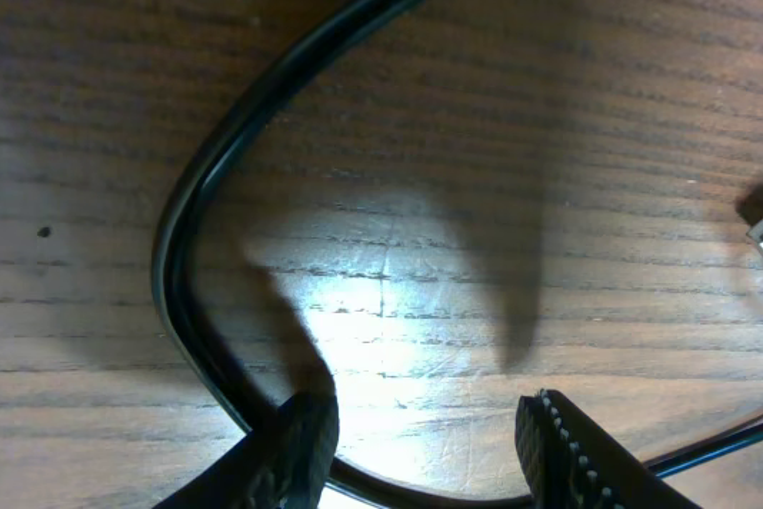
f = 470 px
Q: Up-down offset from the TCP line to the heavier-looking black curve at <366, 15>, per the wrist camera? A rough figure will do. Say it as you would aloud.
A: Up: three inches.
